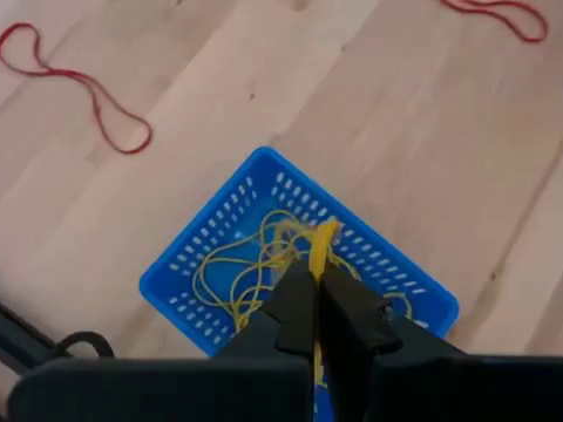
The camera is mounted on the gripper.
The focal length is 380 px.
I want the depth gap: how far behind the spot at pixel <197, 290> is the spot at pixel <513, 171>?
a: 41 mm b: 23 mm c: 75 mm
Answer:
a
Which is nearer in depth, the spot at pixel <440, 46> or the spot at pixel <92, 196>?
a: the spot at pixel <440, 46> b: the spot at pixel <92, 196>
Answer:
b
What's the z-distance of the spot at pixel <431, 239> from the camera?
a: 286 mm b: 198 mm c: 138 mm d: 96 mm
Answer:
a
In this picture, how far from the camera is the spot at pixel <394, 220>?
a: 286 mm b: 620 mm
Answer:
a
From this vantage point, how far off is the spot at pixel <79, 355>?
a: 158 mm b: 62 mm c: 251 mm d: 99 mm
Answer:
c
